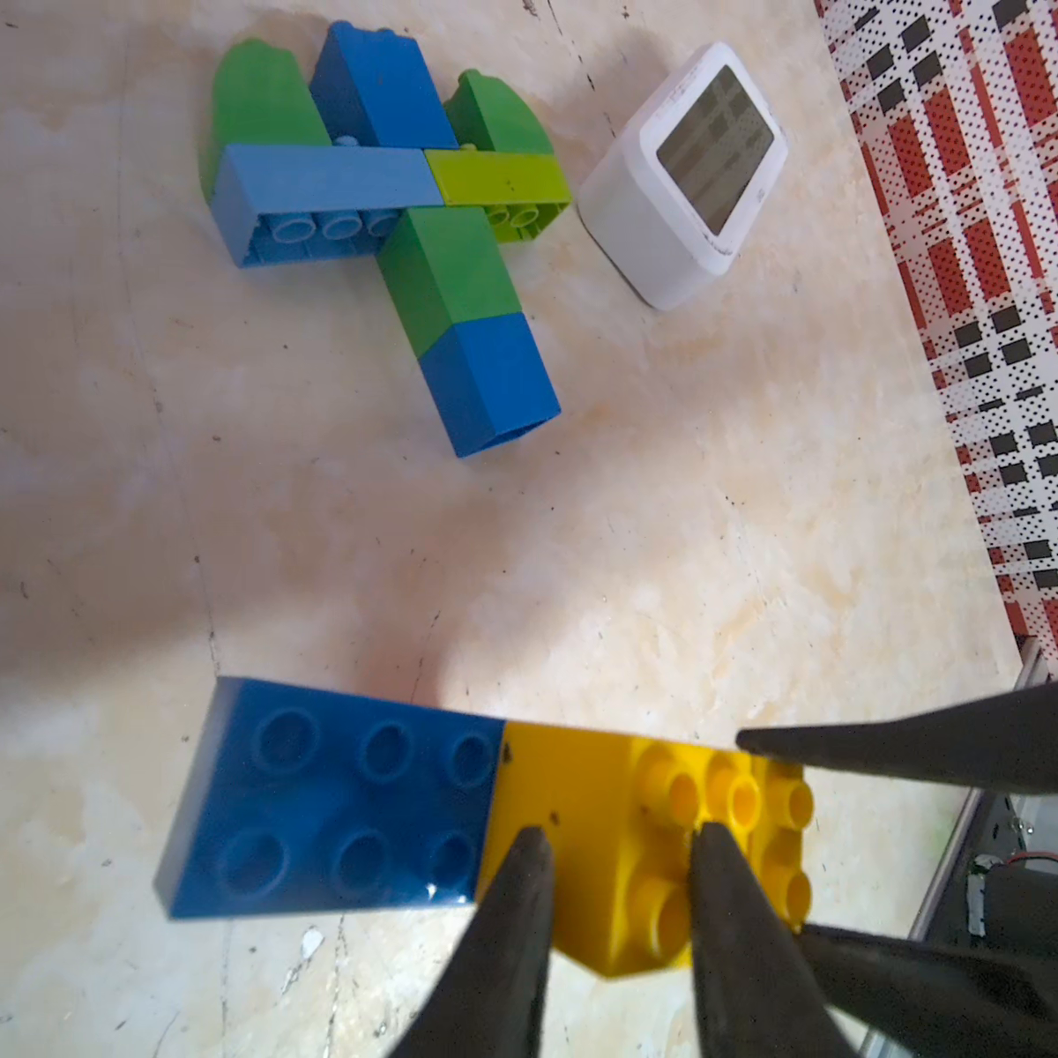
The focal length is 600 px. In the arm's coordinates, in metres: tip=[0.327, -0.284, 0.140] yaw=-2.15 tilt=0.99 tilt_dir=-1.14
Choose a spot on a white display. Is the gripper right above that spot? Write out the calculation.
White display: at (686, 175)
Going straight down, the gripper lands at: (617, 859)
Gap right in the image ≈ 0.099 m
Gap up in the image ≈ 0.255 m
Image right, in the arm's axes = (cos(yaw), sin(yaw)) = (cos(-2.15), sin(-2.15)) = (-0.547, -0.837)
Image up, in the arm's axes = (-sin(yaw), cos(yaw)) = (0.837, -0.547)
Move = gap right × image right + gap up × image up = 0.099 × (-0.547, -0.837) + 0.255 × (0.837, -0.547) = (0.159, -0.222) m
New position = tip + move = (0.327, -0.284) + (0.159, -0.222) = (0.486, -0.506) m
Distance to move = √(0.159² + (-0.222)²) = 0.273 m
Lined up (within 0.02 m)? 0.273 ≥ 0.02, so no
